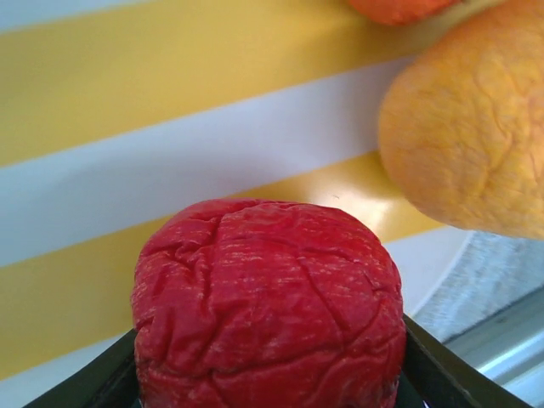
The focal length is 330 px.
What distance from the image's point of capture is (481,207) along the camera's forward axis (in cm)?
8.3

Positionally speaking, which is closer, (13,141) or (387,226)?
(13,141)

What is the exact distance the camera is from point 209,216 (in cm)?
8.1

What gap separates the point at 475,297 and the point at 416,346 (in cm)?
10.4

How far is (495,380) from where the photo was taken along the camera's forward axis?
15.7 cm

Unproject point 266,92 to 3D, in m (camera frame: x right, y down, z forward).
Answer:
(-0.001, -0.037, 0.109)

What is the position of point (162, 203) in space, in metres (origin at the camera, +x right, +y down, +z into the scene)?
(-0.036, -0.001, 0.109)

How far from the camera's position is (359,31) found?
11.0 centimetres

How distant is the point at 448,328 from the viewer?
0.488 feet

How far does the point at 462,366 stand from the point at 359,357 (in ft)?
0.061

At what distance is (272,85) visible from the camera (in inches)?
4.29

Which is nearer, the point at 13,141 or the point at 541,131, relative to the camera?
the point at 541,131

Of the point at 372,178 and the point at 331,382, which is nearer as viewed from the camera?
the point at 331,382

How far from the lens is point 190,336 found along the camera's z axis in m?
0.061

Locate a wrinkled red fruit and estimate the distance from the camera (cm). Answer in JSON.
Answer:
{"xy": [268, 297], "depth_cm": 6.5}

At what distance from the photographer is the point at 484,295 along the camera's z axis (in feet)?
0.492

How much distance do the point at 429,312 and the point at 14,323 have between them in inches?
6.19
